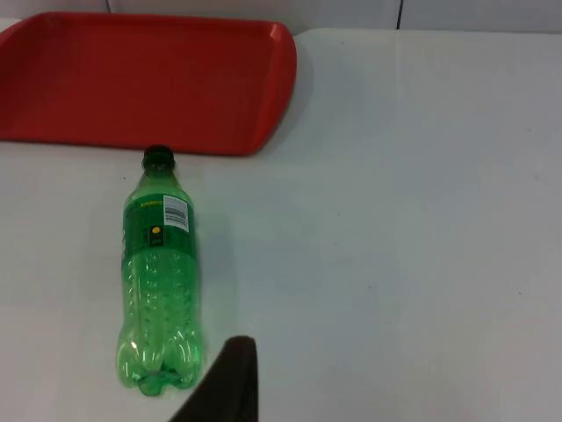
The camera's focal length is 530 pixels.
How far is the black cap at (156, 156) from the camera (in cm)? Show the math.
Real size ≈ 2.7 cm
Edge pixels: (144, 156), (173, 157)
Apparent size = √((173 - 144)² + (157 - 156)²) = 29 px
Distance = focal length · real size / apparent size = 530 · 2.7 / 29 = 49.3 cm
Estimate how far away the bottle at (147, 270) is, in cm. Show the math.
Real size ≈ 5.9 cm
Edge pixels: (121, 270), (197, 270)
Apparent size = 197 - 121 = 76 px
Distance = focal length · real size / apparent size = 530 · 5.9 / 76 = 41.1 cm
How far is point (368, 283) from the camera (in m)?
0.468
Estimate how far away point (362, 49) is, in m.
0.704
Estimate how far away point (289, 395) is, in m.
0.405
